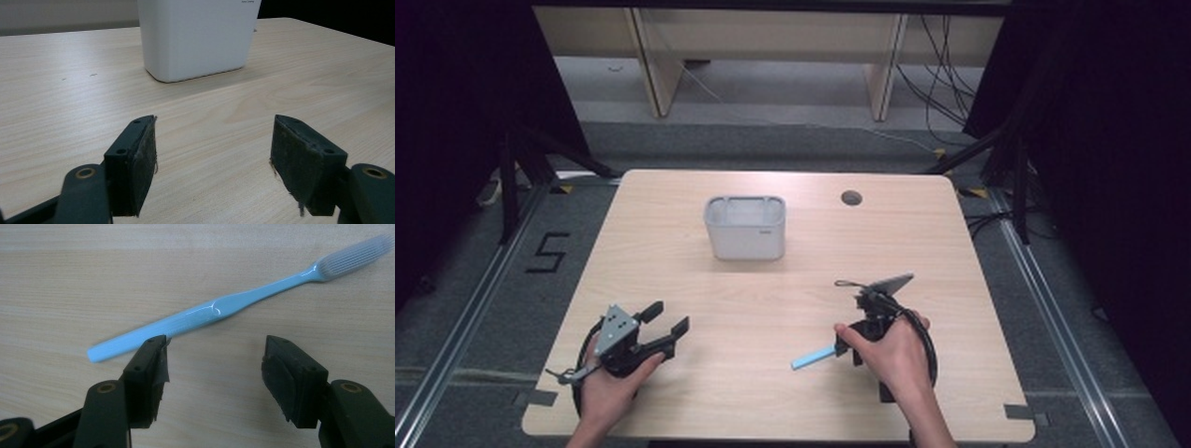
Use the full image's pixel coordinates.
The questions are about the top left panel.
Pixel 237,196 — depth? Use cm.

~14.3 cm

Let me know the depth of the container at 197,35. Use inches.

~9.5 in

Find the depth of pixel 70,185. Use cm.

~6.1 cm

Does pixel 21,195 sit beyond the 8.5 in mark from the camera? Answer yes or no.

no

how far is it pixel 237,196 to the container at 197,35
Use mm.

~174 mm

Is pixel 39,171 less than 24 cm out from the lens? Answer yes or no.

yes

